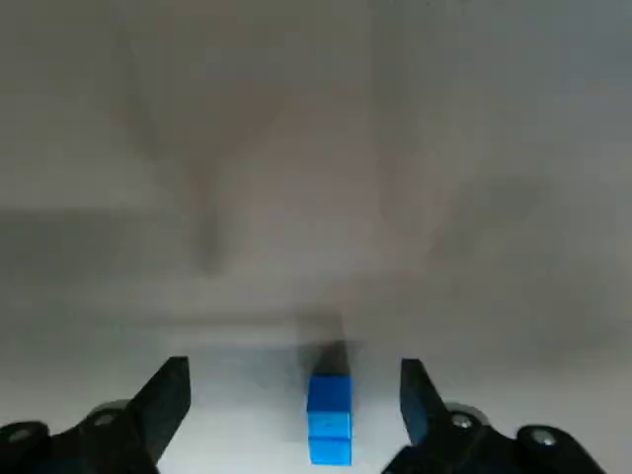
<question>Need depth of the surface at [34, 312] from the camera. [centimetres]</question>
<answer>17.7 centimetres.</answer>
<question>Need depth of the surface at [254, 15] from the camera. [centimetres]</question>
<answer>11.9 centimetres.</answer>
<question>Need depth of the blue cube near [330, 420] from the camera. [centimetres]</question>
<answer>15.9 centimetres.</answer>
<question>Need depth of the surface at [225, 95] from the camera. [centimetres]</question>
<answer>13.0 centimetres.</answer>
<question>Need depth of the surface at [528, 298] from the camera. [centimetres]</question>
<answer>15.4 centimetres.</answer>
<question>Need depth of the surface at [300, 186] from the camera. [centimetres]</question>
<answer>14.1 centimetres.</answer>
